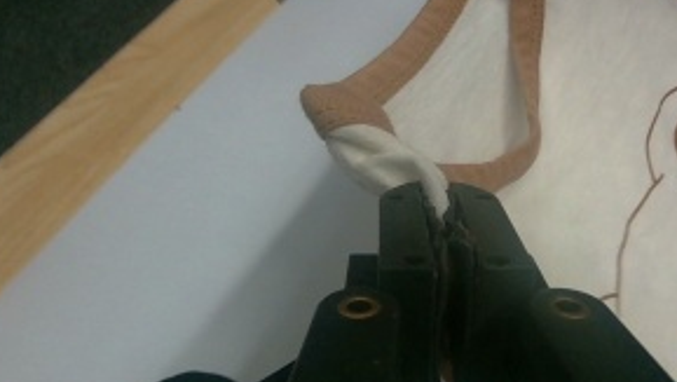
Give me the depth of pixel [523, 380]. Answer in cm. Looks like 7.0 cm.
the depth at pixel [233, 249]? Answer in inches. 10.5 in from the camera.
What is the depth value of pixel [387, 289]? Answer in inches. It's about 3.1 in away.
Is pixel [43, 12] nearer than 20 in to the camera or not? No.
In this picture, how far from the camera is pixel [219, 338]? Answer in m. I'd say 0.242 m.
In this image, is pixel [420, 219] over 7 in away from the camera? No.
